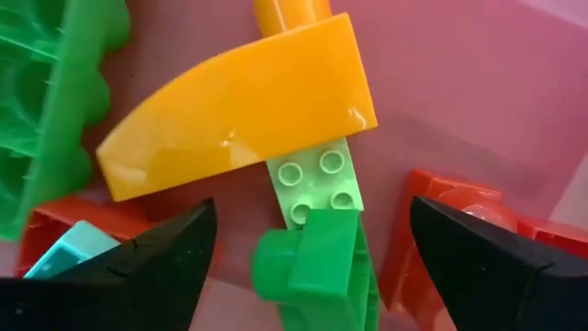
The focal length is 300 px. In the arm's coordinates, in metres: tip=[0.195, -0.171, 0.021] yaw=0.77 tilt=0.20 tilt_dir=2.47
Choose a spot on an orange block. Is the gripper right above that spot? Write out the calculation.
Orange block: pixel (243, 105)
Spot straight below the gripper: (321, 215)
Error right in the image ≈ -0.027 m
Error up in the image ≈ 0.040 m
Image right, in the arm's axes = (cos(yaw), sin(yaw)) = (cos(0.77), sin(0.77)) = (0.718, 0.696)
Image up, in the arm's axes = (-sin(yaw), cos(yaw)) = (-0.696, 0.718)
Move = error right × image right + error up × image up = -0.027 × (0.718, 0.696) + 0.040 × (-0.696, 0.718) = (-0.047, 0.010) m
Goal = tip + move = (0.195, -0.171) + (-0.047, 0.010) = (0.148, -0.161) m
Distance to move = √((-0.047)² + 0.010²) = 0.048 m
Lined up (within 0.02 m)? 0.048 ≥ 0.02, so no
